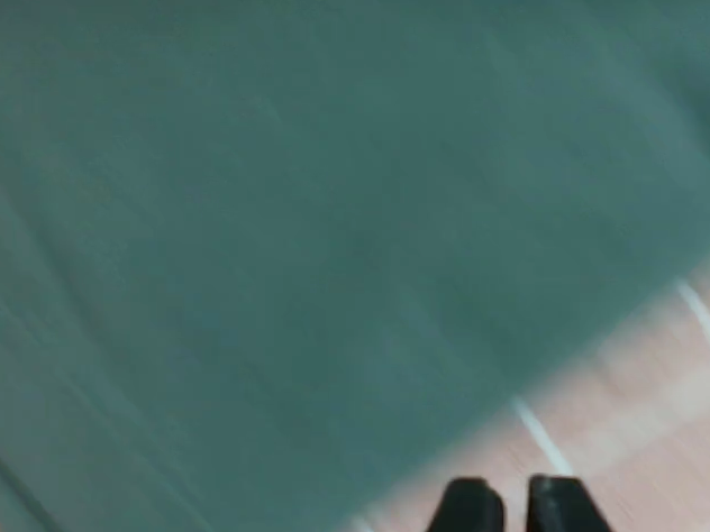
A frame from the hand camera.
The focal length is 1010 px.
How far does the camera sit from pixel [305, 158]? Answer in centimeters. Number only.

23.0

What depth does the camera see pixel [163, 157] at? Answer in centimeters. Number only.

23.1

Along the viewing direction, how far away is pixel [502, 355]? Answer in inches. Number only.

9.3

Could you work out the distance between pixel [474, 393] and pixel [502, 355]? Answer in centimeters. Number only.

1.1

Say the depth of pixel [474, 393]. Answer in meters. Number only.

0.238

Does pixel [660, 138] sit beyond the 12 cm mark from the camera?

Yep

